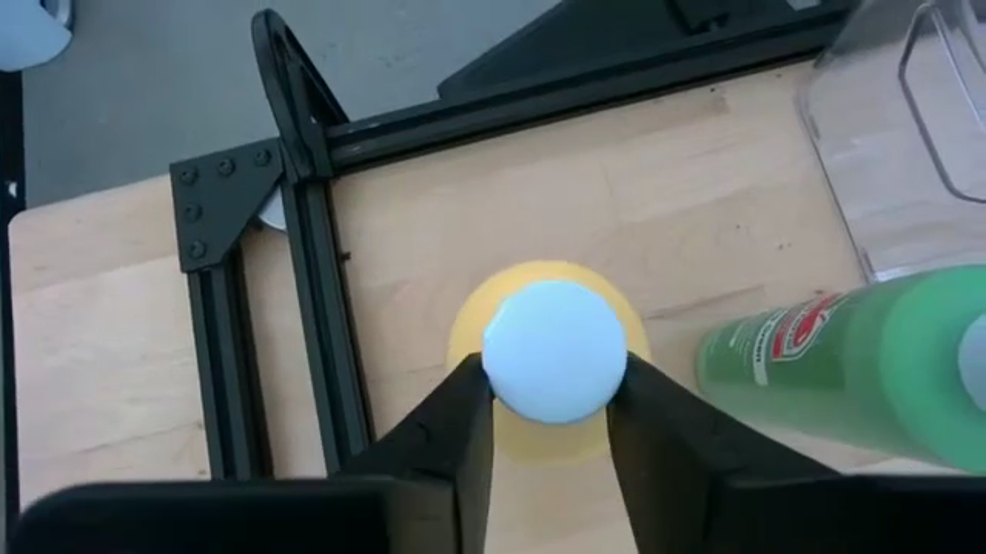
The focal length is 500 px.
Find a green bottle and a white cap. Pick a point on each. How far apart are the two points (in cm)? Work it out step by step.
Green bottle: pixel (854, 368), depth ~ 12.4 cm
White cap: pixel (552, 336), depth ~ 9.3 cm
Offset across the image ~ 8.0 cm
Depth offset = 12.4 - 9.3 = 3.1 cm
Straight-line distance = sqrt(offset across the image**2 + depth offset**2) = sqrt(8.0**2 + 3.1**2) = 8.6 cm
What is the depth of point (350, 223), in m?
0.265
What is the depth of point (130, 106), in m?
1.302
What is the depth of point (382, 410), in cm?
24.5
